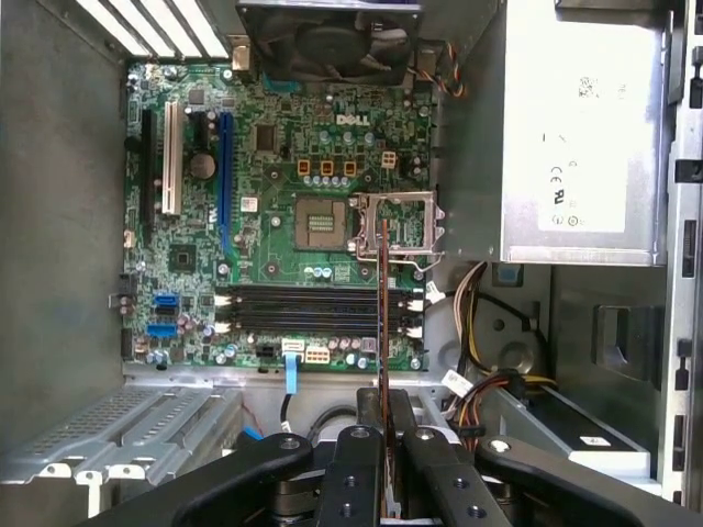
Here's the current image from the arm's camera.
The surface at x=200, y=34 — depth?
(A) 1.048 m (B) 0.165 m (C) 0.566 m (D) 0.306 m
(D) 0.306 m
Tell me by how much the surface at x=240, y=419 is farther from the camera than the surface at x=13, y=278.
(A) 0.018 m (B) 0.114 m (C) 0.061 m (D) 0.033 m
(B) 0.114 m
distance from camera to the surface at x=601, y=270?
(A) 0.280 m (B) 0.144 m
(A) 0.280 m
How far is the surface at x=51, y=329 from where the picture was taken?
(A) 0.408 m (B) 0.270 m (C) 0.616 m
(B) 0.270 m
